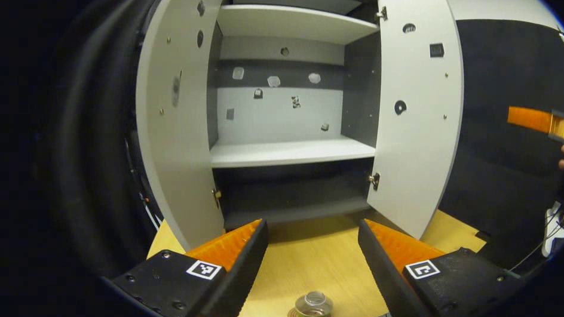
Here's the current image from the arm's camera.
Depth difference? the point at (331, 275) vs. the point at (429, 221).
4.0 inches.

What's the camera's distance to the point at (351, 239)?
21.1 inches.

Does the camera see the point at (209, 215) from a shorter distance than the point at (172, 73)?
No.

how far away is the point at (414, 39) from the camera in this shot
11.0 inches.

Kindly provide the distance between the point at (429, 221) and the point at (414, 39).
19.0 inches.

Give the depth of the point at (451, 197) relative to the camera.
30.0 inches.

